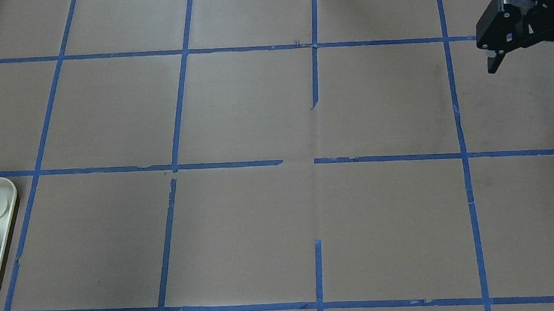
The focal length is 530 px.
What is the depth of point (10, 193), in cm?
88.2
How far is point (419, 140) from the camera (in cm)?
89.1
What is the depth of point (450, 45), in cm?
95.9
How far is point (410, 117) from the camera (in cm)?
90.7
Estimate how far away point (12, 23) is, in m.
1.05
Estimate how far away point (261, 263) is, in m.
0.82
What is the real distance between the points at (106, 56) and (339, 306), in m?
0.64
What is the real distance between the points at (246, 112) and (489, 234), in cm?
45.5
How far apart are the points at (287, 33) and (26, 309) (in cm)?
64.4
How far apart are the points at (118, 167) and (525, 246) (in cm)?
67.7
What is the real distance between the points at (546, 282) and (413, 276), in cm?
19.5
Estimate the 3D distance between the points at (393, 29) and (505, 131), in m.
0.28
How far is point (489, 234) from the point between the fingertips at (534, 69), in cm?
32.7
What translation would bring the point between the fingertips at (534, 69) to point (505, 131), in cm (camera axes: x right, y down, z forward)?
9.0, 4.5, 31.9
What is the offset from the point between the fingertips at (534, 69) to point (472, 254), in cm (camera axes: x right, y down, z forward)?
0.7, 23.8, 23.5
